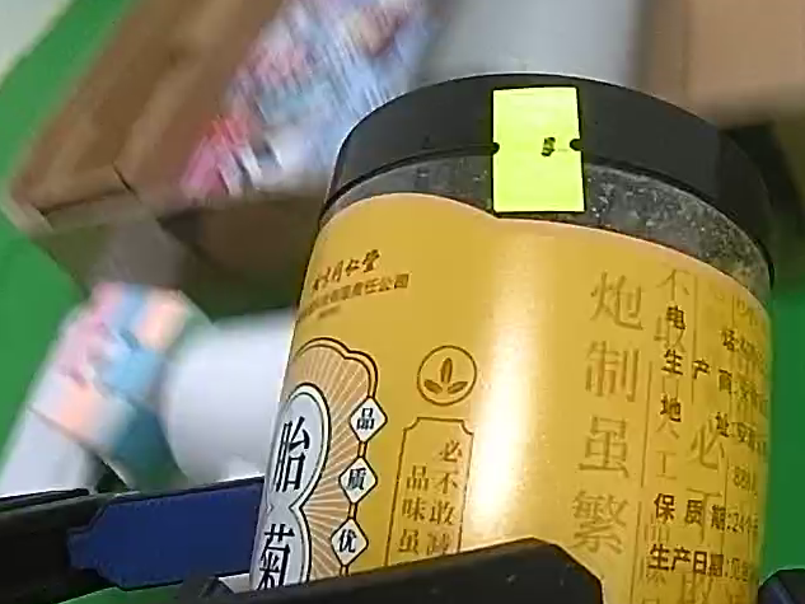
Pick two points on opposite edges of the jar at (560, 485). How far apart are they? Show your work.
True size ≈ 7.6 cm
Opposite edges: (273, 452), (765, 509)
Size in pixels = √((765 - 273)² + (509 - 452)²) = 495 px
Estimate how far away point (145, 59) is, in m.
0.387
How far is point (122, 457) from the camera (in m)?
0.232
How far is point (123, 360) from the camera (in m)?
0.242
